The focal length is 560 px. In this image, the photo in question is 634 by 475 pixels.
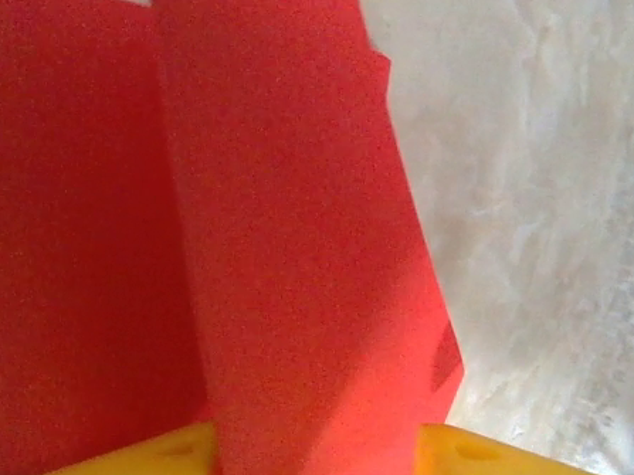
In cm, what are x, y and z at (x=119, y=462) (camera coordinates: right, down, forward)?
(-2.6, 3.0, 7.4)

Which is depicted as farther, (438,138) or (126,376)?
(438,138)

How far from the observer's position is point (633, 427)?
1.830 ft

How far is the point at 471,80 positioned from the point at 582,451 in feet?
1.102

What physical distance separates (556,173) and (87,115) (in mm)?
179

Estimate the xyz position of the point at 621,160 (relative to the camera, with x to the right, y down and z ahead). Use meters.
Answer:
(0.150, -0.038, 0.273)

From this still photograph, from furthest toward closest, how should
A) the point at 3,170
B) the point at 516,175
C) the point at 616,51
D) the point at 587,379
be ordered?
1. the point at 587,379
2. the point at 616,51
3. the point at 516,175
4. the point at 3,170

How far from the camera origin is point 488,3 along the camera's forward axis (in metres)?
0.138

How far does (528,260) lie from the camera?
20.4 cm

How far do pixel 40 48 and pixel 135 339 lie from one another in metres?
0.041

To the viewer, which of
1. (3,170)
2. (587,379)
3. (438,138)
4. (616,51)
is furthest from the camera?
(587,379)

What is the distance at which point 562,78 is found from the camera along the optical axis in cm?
18.8

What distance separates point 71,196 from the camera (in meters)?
0.070

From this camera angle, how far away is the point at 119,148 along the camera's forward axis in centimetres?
7.3

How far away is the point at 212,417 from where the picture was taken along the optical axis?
0.309 ft

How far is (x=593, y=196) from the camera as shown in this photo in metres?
0.248

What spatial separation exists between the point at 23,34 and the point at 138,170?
0.021 metres

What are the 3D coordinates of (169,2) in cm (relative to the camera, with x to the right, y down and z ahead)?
(-1.9, -3.0, 7.2)

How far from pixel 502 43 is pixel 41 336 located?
0.133 metres

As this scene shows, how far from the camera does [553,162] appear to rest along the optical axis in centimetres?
19.9

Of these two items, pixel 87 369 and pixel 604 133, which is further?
pixel 604 133

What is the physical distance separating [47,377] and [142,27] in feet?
0.154
